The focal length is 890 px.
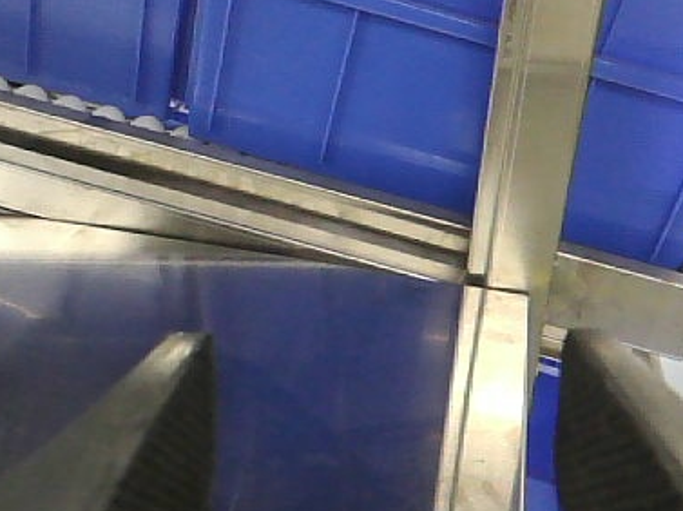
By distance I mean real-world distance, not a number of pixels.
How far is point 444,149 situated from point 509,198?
0.11m

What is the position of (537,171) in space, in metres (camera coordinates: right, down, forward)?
(0.136, -0.058, 0.614)

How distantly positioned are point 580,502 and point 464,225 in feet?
1.93

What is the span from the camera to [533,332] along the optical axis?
65.2cm

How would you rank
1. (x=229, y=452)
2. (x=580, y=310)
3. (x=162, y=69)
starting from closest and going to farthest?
(x=229, y=452), (x=580, y=310), (x=162, y=69)

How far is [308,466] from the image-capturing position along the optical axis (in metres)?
0.51

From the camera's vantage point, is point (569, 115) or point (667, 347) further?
point (667, 347)

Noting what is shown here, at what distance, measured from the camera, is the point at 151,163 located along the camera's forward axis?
2.423 feet

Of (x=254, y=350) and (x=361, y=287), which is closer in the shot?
(x=254, y=350)

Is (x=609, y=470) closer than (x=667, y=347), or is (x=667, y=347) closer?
(x=609, y=470)

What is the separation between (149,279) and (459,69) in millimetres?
287

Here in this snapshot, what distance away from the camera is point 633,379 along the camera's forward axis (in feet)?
0.34

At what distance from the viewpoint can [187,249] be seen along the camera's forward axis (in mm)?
700

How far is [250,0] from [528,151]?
25.9cm

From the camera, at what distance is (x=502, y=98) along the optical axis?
0.61 meters

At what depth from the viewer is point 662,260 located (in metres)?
0.76

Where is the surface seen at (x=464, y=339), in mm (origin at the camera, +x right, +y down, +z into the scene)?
(86, 58, 626)

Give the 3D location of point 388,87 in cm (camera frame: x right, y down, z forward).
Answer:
(3.8, -13.6, 71.9)

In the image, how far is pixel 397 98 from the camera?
0.72m

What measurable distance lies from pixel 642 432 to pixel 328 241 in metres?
0.62

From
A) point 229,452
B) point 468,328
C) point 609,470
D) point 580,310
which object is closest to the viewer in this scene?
point 609,470

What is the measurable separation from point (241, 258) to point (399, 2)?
0.757ft

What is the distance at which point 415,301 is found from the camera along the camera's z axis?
0.65m
